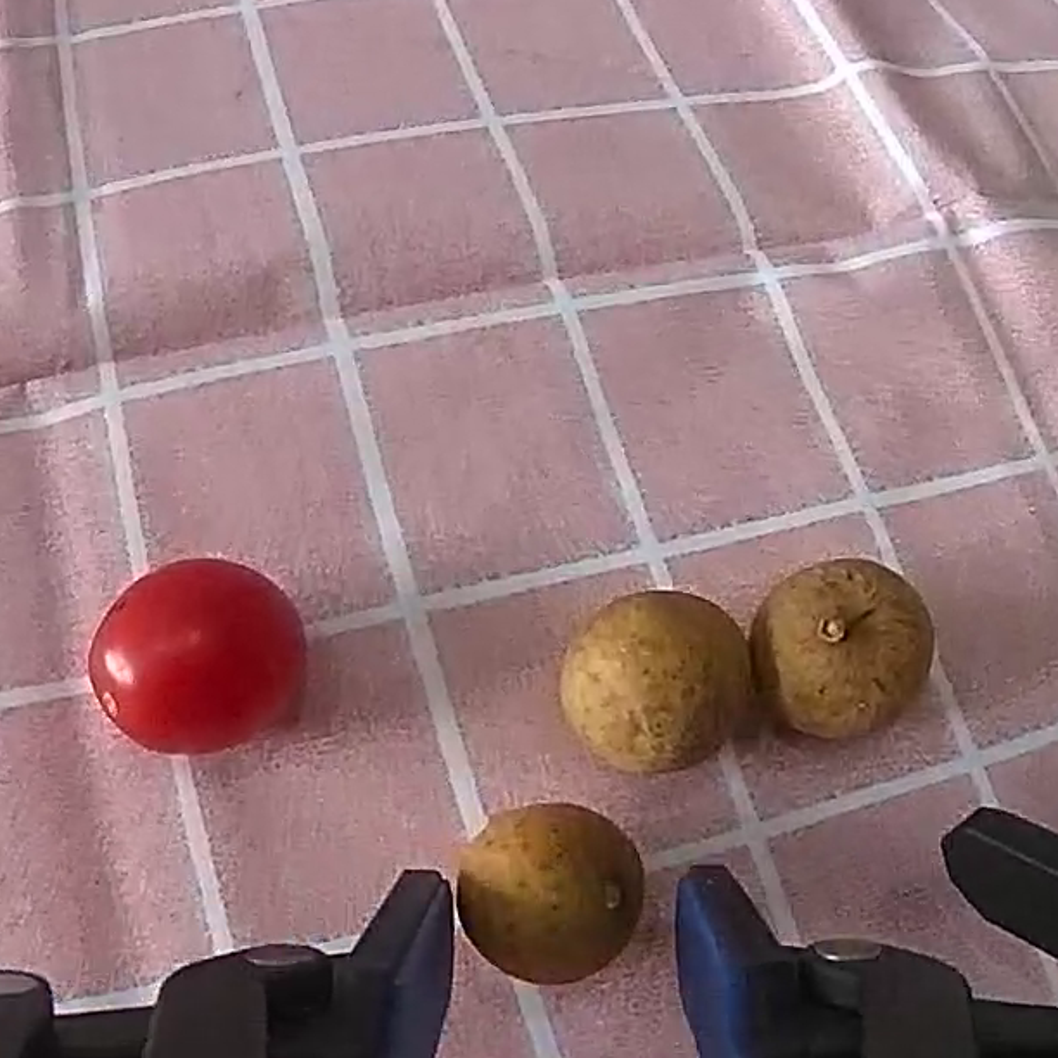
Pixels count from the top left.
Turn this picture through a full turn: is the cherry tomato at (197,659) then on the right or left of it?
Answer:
left
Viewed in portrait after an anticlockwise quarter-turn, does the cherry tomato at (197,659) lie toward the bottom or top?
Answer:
bottom
